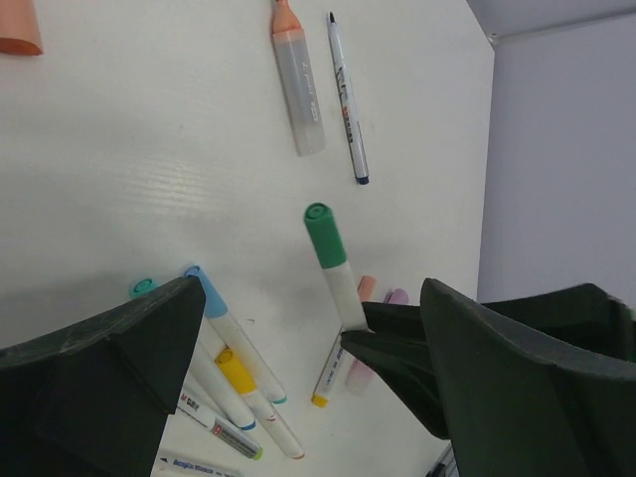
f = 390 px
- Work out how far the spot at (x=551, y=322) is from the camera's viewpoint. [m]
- Close to 0.174 meters.
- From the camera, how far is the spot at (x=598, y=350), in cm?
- 16.6 centimeters, roughly.
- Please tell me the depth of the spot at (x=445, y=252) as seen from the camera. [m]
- The spot at (x=445, y=252) sits about 0.564 meters away.
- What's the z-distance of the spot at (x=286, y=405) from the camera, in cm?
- Close to 28.6 centimeters.
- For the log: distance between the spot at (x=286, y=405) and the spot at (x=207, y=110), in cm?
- That's roughly 21.0 centimeters.
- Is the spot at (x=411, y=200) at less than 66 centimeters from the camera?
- yes
